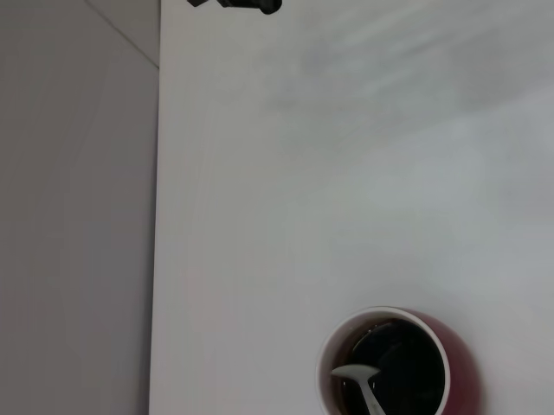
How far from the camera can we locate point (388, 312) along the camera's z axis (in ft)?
1.038

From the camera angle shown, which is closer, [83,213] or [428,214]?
[428,214]

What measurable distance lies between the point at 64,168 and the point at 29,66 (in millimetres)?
100

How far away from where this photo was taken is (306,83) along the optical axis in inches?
20.68

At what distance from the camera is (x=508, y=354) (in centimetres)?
34.9

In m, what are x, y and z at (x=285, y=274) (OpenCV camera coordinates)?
(0.012, 0.056, 0.454)

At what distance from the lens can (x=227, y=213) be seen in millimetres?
512

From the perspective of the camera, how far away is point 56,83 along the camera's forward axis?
20.58 inches

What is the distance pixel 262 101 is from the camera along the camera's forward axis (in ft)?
1.787

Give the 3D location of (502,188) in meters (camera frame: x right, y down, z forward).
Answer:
(0.169, -0.016, 0.389)

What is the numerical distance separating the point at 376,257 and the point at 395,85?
0.528ft

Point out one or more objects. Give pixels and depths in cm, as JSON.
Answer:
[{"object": "cup", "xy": [400, 366], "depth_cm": 36.9}]

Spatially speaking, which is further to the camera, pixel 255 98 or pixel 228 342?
pixel 255 98

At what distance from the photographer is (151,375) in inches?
19.19

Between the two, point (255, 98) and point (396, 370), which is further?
point (255, 98)

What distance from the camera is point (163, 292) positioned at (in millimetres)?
517

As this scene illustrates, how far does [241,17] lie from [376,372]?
42.6 centimetres

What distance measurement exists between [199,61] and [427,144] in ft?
1.003
